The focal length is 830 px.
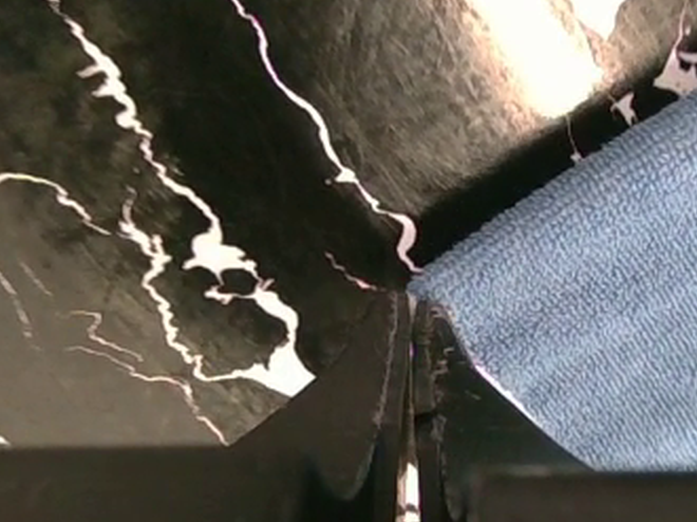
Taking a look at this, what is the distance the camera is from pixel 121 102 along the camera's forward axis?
5.75 inches

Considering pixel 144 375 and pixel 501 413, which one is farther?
pixel 144 375

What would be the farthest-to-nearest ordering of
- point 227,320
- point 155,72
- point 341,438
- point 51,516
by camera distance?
point 227,320
point 155,72
point 341,438
point 51,516

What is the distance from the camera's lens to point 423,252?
0.162 meters

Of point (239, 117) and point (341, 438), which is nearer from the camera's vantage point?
point (341, 438)

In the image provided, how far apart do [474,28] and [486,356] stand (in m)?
0.063

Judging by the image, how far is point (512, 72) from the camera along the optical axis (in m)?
0.148

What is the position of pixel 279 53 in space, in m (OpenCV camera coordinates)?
(-0.012, -0.036, 0.144)

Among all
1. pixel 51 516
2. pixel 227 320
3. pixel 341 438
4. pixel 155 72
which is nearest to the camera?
pixel 51 516

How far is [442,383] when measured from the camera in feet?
0.335

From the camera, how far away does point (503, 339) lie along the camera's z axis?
0.160 m

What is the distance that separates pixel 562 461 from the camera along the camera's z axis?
7.9 cm

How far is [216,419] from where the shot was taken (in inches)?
6.86

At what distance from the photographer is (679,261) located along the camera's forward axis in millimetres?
158

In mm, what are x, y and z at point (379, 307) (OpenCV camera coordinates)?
(5, 8, 138)

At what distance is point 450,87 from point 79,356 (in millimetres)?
88

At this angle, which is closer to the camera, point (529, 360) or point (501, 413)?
point (501, 413)

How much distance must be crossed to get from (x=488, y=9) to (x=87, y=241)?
85 mm

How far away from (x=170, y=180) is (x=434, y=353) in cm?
6.5

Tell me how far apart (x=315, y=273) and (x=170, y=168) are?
0.034 metres

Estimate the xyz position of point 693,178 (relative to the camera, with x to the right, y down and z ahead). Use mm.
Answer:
(65, -15, 150)

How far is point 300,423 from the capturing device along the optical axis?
0.295ft
